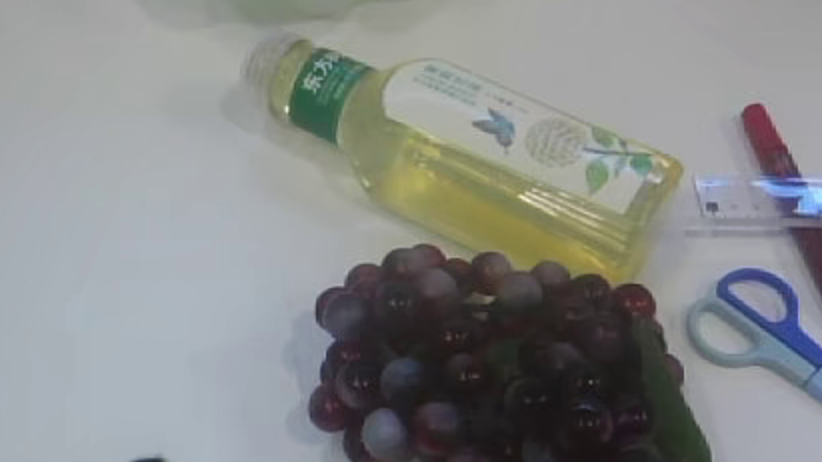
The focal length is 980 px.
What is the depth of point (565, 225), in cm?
39.8
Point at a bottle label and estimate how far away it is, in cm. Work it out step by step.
Pixel: (477, 117)
Opposite edges: (391, 79), (643, 186)
Size in the image = √((643 − 391)² + (186 − 79)²) = 274 px
Actual size ≈ 11.9 cm
Depth = focal length × actual size ÷ size in the image = 980 × 11.9 ÷ 274 = 42.6 cm
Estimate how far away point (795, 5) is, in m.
0.571
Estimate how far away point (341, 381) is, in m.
0.359
